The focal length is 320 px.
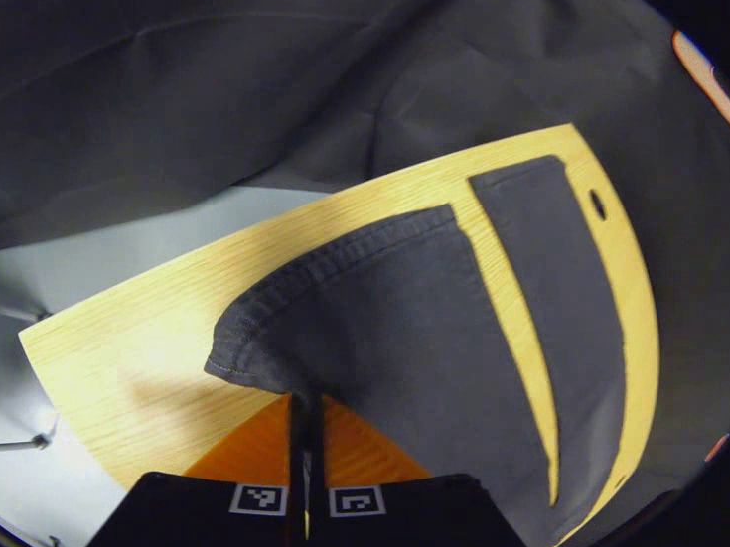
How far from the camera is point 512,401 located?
22.8 centimetres

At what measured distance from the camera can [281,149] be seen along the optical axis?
0.73m

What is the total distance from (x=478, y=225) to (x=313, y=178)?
85.6 cm

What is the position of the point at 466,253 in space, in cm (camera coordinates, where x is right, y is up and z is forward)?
(7.6, 1.6, 23.0)

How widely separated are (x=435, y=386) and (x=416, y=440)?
0.04 m

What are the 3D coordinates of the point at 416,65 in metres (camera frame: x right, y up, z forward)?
(0.130, 0.480, 0.518)

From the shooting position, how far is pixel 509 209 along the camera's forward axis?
10.21 inches

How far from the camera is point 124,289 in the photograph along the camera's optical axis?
0.445ft

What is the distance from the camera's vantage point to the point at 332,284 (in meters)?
0.18

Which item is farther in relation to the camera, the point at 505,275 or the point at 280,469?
the point at 505,275

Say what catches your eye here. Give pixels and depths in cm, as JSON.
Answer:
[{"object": "jeans", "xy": [427, 341], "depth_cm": 20.2}]

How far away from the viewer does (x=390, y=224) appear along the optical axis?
0.20m

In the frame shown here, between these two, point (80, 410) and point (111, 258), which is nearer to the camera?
point (80, 410)

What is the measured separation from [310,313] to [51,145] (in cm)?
55.8

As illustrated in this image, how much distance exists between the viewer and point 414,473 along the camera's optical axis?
0.08 metres

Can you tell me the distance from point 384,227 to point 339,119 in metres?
0.65

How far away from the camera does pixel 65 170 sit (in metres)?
0.37

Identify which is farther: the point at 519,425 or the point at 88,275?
the point at 88,275
